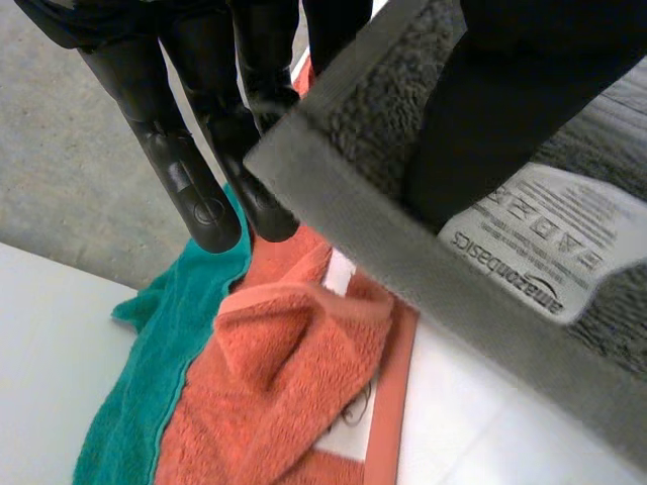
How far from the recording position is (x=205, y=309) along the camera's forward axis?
362mm

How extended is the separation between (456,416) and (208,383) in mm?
178

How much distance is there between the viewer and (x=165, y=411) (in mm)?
289

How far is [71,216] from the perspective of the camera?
1.858 feet

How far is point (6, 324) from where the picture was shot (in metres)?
0.43

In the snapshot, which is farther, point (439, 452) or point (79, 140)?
point (79, 140)

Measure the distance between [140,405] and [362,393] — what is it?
0.23 metres

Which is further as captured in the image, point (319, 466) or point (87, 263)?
point (87, 263)

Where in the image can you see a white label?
(536, 248)

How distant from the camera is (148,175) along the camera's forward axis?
0.58 metres

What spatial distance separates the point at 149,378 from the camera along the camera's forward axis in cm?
36.3

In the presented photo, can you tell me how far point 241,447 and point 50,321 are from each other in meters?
0.36

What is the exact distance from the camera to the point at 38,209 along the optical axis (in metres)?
0.55

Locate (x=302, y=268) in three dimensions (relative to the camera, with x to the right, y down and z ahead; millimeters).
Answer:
(-14, 15, 260)

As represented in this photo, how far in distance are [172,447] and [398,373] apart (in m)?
0.18

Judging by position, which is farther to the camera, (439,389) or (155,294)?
(155,294)

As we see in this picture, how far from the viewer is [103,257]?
604 millimetres

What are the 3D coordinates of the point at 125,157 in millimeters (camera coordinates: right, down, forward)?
(-282, -126, 559)
